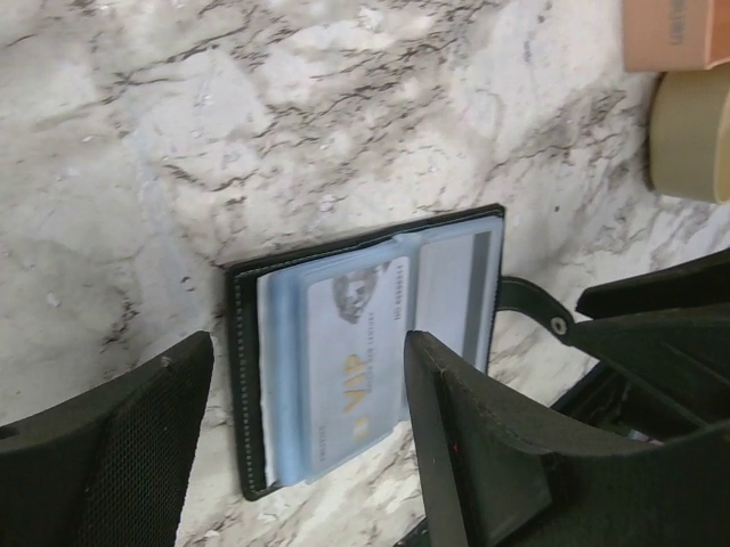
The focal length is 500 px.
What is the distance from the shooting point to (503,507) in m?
0.07

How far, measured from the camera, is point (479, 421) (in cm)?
8.2

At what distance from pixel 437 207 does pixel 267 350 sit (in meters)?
0.10

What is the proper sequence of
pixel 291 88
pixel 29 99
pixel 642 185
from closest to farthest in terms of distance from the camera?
pixel 29 99
pixel 291 88
pixel 642 185

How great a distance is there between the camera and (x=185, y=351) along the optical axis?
119 millimetres

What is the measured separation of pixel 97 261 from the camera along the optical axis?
0.14 m

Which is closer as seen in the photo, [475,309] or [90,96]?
[90,96]

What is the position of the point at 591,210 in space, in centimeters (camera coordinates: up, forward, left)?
(4.1, 32.9, -14.5)

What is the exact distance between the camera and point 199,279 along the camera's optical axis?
16.3cm

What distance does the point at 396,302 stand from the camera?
21.1 centimetres

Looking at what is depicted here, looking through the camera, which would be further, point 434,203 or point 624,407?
point 624,407

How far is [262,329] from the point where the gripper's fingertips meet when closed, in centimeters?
3.3

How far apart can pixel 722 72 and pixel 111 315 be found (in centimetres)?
35.8

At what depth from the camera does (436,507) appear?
4.41 inches

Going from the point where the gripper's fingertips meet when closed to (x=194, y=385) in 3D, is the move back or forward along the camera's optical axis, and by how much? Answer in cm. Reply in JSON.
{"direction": "back", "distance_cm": 2.5}

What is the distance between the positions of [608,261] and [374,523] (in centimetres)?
24.3

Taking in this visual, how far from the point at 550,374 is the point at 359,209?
228 mm

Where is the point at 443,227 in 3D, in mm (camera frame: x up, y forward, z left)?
(21, 226, -35)

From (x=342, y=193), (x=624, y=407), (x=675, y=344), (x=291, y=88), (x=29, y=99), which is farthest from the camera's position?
(x=624, y=407)

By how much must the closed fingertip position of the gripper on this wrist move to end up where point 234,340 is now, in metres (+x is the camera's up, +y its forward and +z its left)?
(-0.003, 0.023, 0.029)

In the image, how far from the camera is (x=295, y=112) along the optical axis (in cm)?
17.0

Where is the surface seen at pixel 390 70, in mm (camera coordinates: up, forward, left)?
(79, 192, -10)

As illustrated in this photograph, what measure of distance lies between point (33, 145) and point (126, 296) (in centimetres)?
5.0

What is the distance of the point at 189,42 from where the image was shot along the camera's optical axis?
5.57 inches

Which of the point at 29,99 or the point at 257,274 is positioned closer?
the point at 29,99

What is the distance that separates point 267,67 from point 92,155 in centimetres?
6.2

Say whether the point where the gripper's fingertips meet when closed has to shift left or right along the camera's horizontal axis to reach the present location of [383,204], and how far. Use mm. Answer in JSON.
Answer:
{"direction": "right", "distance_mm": 25}
